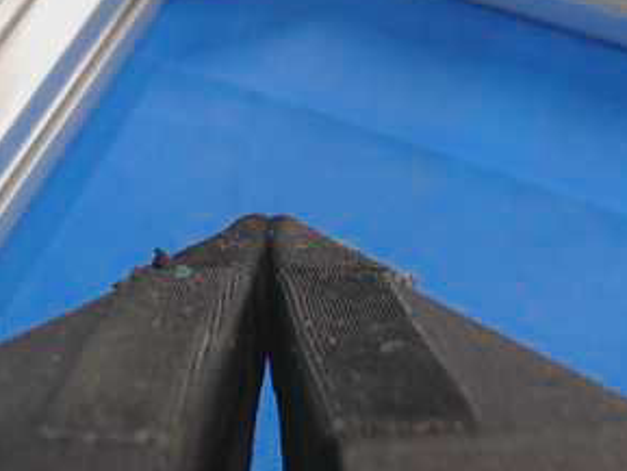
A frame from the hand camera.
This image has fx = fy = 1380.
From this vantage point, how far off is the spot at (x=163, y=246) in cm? 27.4
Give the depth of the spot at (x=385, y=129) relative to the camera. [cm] 29.8
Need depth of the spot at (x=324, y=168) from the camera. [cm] 29.0
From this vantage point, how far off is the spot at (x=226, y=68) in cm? 30.6
